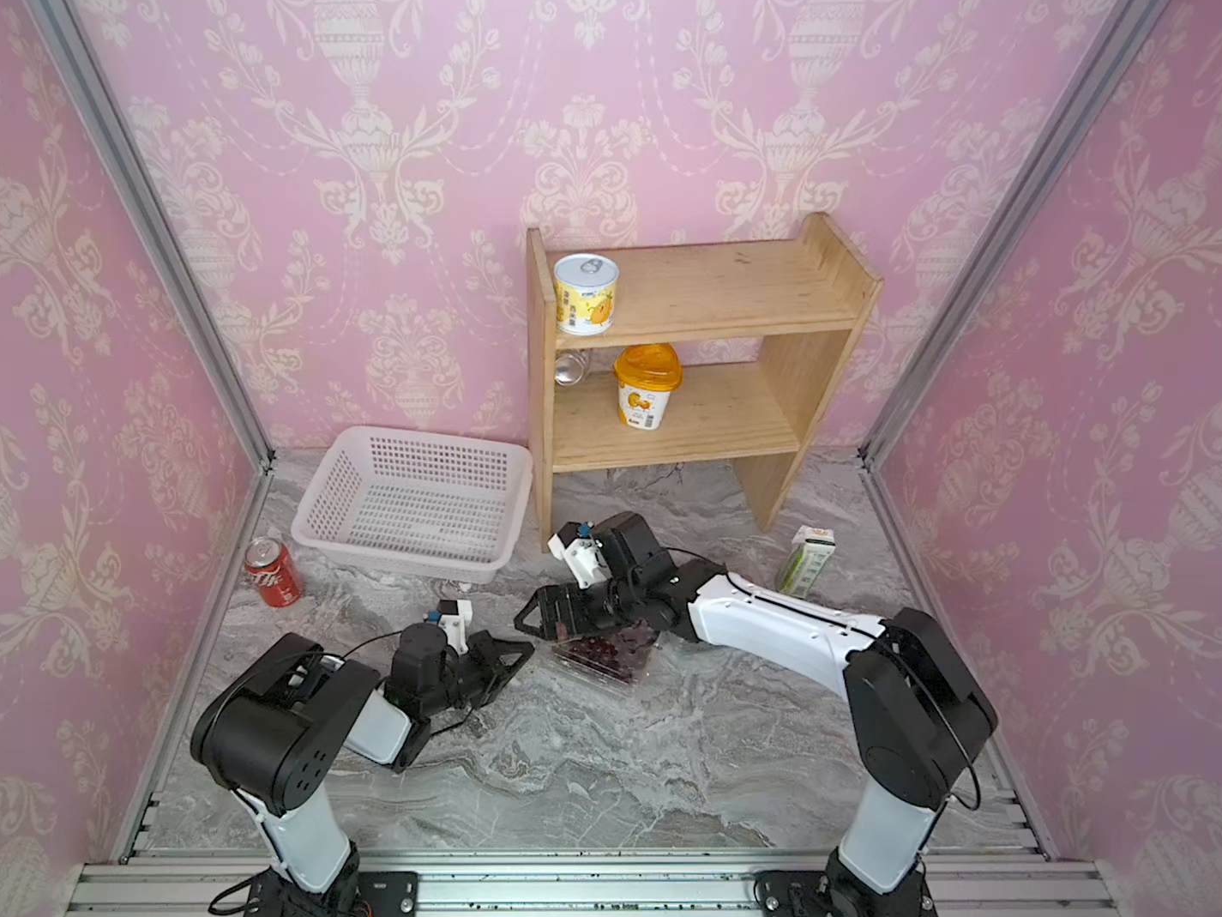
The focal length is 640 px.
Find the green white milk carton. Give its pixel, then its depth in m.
(812, 547), 0.926 m
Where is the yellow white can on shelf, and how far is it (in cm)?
(586, 299), 72.4 cm
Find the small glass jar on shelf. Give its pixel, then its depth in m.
(570, 364), 0.964 m
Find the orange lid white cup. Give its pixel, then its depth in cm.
(646, 376), 89.4 cm
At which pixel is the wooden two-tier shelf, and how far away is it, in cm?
(671, 356), 91.0 cm
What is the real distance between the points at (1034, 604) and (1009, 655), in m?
0.092
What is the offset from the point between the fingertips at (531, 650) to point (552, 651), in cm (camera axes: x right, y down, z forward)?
3.2, 0.9, 3.7
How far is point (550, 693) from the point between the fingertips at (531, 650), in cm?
7.4
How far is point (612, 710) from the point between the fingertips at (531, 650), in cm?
14.5
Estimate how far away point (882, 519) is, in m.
1.151
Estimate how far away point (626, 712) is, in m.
0.910
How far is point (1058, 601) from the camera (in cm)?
83.9
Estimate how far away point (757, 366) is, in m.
1.060
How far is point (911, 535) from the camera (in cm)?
115.9
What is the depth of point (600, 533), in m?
0.728
